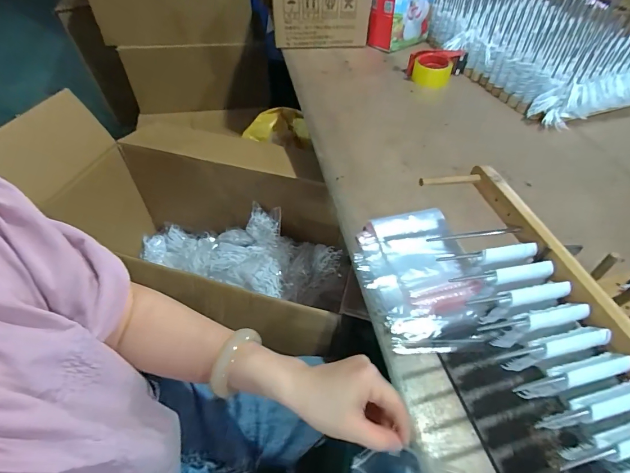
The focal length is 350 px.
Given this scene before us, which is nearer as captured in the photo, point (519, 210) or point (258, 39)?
point (519, 210)

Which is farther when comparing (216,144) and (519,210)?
(216,144)

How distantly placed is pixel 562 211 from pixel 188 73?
4.970ft

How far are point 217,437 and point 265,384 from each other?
0.201 m

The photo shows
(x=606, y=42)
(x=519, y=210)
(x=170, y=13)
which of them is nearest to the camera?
(x=519, y=210)

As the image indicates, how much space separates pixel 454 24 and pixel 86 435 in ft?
4.021

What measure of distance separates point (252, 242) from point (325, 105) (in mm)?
386

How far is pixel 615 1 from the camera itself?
108.1cm

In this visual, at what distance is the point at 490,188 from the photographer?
46.6 cm

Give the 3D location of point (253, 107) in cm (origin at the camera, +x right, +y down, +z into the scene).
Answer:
(-27.8, -58.7, 162.2)

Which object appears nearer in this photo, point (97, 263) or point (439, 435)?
point (97, 263)

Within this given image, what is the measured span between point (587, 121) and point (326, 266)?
2.345 feet

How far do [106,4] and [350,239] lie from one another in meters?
1.354

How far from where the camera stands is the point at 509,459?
14.31 inches

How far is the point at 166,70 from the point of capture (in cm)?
156.5

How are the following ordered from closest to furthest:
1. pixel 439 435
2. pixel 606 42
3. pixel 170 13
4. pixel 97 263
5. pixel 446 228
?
pixel 97 263 → pixel 439 435 → pixel 446 228 → pixel 606 42 → pixel 170 13

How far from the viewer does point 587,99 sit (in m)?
0.748

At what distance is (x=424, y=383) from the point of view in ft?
1.377

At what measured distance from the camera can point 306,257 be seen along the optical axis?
900mm

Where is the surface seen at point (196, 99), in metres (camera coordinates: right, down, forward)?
(-0.543, -0.632, 1.655)

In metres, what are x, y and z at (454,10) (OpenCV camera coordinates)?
(0.406, -0.657, 1.007)

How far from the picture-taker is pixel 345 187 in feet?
2.135

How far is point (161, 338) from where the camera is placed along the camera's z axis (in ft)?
1.232
